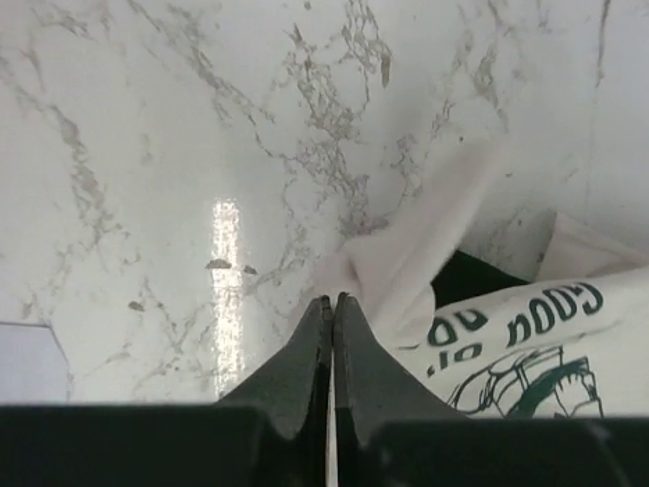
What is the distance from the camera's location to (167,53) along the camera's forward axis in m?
0.34

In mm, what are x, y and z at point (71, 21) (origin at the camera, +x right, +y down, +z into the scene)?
(-155, -136, 335)

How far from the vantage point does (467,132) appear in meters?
0.34

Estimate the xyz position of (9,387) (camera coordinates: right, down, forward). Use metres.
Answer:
(-0.213, 0.097, 0.371)

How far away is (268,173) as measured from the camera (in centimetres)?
34.8

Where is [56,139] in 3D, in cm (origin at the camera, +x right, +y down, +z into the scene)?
(-16.9, -6.5, 34.6)

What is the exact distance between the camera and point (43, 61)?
0.34 meters

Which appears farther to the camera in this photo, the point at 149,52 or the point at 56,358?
the point at 56,358

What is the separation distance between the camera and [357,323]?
12.0 cm

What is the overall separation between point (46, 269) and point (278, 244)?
15.3cm

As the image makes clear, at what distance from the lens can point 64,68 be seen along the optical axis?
0.34m

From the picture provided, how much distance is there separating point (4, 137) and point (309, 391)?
1.116ft

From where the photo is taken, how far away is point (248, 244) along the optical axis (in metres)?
0.35

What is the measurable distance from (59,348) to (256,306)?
0.444 feet

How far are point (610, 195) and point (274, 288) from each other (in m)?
0.23

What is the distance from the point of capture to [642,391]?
1.051ft

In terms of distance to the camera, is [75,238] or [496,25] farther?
[75,238]

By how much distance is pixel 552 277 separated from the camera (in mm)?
348

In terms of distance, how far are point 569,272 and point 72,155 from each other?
323 mm

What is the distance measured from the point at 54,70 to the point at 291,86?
0.481 feet
